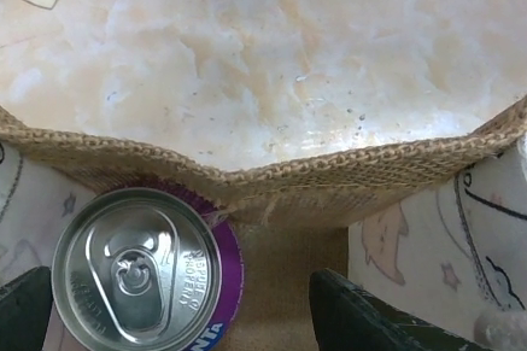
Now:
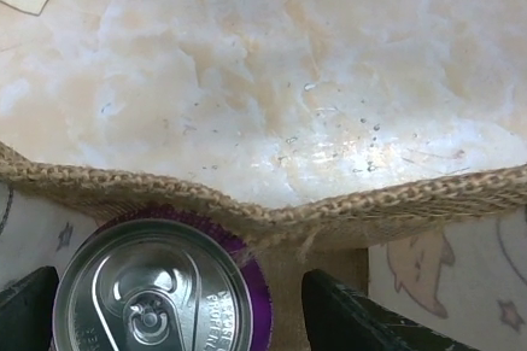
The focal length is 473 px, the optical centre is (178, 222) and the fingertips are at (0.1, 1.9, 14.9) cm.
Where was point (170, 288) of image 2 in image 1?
[152, 247]
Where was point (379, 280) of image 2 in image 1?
[355, 256]
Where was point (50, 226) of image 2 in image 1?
[55, 193]
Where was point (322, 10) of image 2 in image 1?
[315, 7]
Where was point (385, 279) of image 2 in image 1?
[359, 254]
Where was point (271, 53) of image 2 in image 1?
[266, 47]
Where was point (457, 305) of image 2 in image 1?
[412, 272]
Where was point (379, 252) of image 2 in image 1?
[356, 231]
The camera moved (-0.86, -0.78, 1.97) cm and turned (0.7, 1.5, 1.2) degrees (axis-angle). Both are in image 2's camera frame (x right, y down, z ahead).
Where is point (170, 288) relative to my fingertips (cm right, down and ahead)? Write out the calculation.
In image 1: (152, 247)
Lens distortion: small
With the camera's turn undone = (152, 247) rotated by (-0.7, -1.5, -1.2) degrees = (140, 254)
Shift in y = 254 - 288 = -34 px
Pixels from centre = 254 - 222 = 32 px
Depth = (focal length × move down - pixels from centre × move ahead) / shift = (473 × (-0.78) - 32 × 1.97) / (-34) = (-368.94 - 63.04) / (-34) = -431.98 / (-34) = 12.7 cm
Right of the camera = (x - centre x) × depth / focal length = (170 - 178) × 12.7 / 473 = -0.2 cm
Down from the camera = (y - centre y) × depth / focal length = (288 - 222) × 12.7 / 473 = 1.8 cm
Offset = (right, down, depth) - fingertips = (-0.2, 1.8, 12.7) - (0.1, 1.9, 14.9) = (-0.3, -0.1, -2.2) cm
Between the fingers? maybe
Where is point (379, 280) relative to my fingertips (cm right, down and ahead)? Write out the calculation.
In image 1: (355, 256)
Lens distortion: small
With the camera's turn undone = (355, 256) rotated by (-0.7, -1.5, -1.2) degrees = (342, 258)
Shift in x = 342 - 379 = -37 px
Pixels from centre = 342 - 178 = 164 px
Depth = (focal length × move right - pixels from centre × move ahead) / shift = (473 × (-0.86) - 164 × 1.97) / (-37) = (-406.78 - 323.08) / (-37) = -729.86 / (-37) = 19.7 cm
Right of the camera = (x - centre x) × depth / focal length = (379 - 178) × 19.7 / 473 = 8.4 cm
Down from the camera = (y - centre y) × depth / focal length = (280 - 222) × 19.7 / 473 = 2.4 cm
Offset = (right, down, depth) - fingertips = (8.4, 2.4, 19.7) - (0.1, 1.9, 14.9) = (8.3, 0.5, 4.8) cm
Between the fingers? no
